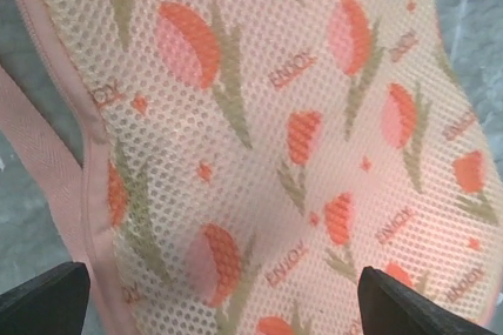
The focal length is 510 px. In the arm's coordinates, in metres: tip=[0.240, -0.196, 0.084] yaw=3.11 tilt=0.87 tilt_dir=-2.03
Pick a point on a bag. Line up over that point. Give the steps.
Bag: at (287, 167)
Where the gripper would land: (185, 254)
Gap right in the image ~ 0.041 m
Gap up in the image ~ 0.030 m
Image right, in the arm's axes = (cos(yaw), sin(yaw)) = (cos(3.11), sin(3.11)) = (-1.000, 0.032)
Image up, in the arm's axes = (-sin(yaw), cos(yaw)) = (-0.032, -1.000)
Move = gap right * image right + gap up * image up = 0.041 * (-1.000, 0.032) + 0.030 * (-0.032, -1.000) = (-0.042, -0.029) m
Target = tip + move = (0.240, -0.196) + (-0.042, -0.029) = (0.198, -0.225) m
Length of the move = sqrt((-0.042)**2 + (-0.029)**2) = 0.051 m
Lined up to begin with (within 0.02 m)? 0.051 >= 0.02, so no
